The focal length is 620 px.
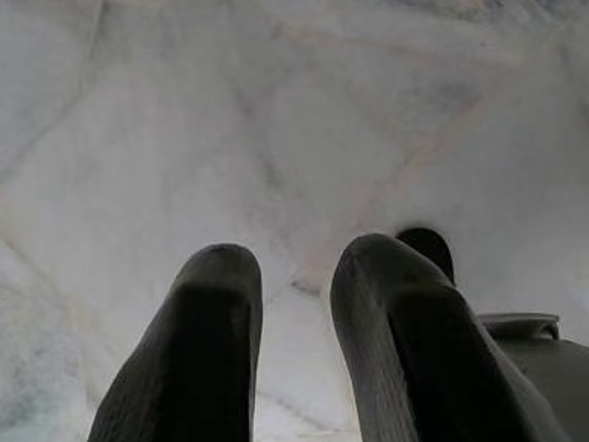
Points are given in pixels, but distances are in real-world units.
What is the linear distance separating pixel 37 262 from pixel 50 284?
31 millimetres

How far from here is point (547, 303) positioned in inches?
25.77

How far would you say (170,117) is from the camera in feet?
2.220

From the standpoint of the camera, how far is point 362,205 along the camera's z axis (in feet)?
2.172

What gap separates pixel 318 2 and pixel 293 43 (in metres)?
0.051

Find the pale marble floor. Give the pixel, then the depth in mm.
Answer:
[67, 90], 685 mm

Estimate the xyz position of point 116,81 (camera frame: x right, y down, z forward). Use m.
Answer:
(-0.201, -0.157, 0.681)

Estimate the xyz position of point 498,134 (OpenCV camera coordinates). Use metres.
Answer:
(0.210, -0.090, 0.656)

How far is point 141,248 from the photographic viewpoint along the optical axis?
678 millimetres

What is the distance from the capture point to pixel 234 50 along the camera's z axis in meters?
0.673

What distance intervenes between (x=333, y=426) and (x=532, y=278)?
0.260 m

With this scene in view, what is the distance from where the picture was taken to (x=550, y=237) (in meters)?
0.654

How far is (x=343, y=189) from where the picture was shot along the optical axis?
66.4cm

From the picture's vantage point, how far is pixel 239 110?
671mm

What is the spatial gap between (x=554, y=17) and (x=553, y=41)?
25 mm
